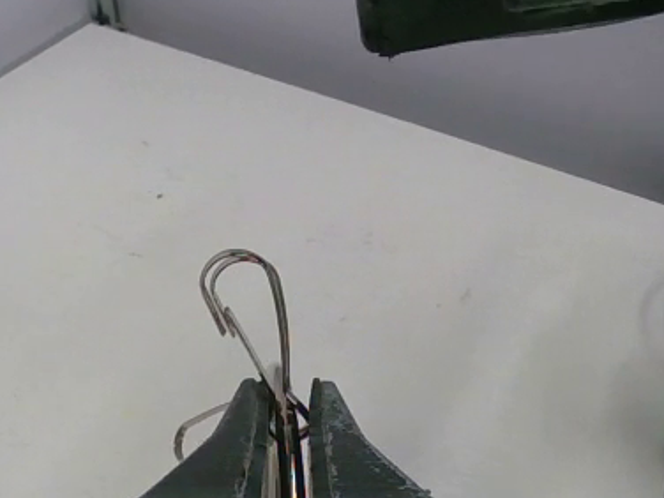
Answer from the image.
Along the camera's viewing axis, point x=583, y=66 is 67.1cm out.
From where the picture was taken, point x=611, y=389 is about 48.6cm away.
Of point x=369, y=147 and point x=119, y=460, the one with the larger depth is point x=369, y=147.
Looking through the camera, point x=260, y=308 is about 51.6cm away.
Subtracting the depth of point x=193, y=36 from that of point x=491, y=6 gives -69.7cm.
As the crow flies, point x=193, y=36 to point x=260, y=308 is 46.0cm.
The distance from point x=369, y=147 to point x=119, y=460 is 38.4cm.
